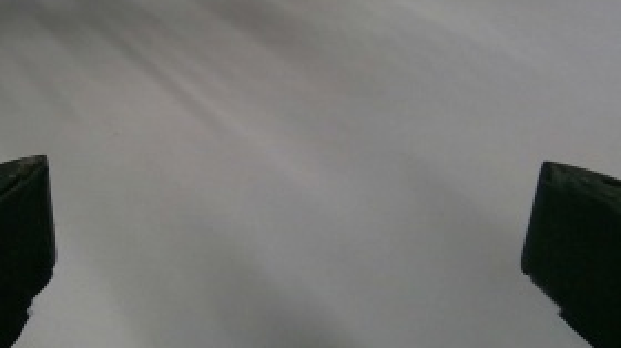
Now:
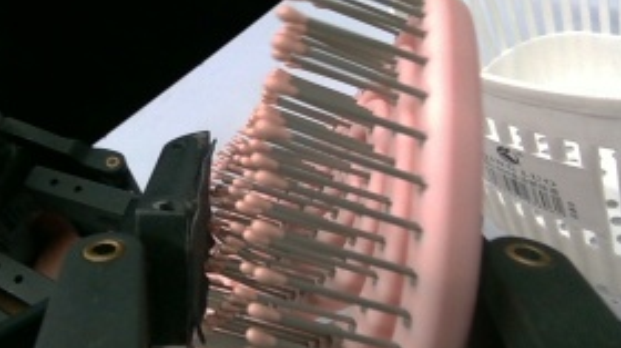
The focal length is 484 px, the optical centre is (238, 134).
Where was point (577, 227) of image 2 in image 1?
out of view
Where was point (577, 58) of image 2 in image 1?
out of view
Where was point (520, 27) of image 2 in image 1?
out of view
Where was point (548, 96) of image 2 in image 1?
out of view
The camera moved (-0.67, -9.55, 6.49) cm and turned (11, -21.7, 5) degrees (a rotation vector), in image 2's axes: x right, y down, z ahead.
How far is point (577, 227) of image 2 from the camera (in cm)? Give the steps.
Match in image 1: out of view, so can't triangulate
Estimated depth ≈ 15.0 cm
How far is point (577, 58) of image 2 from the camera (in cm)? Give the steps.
Match in image 1: out of view, so can't triangulate
Estimated depth ≈ 22.7 cm
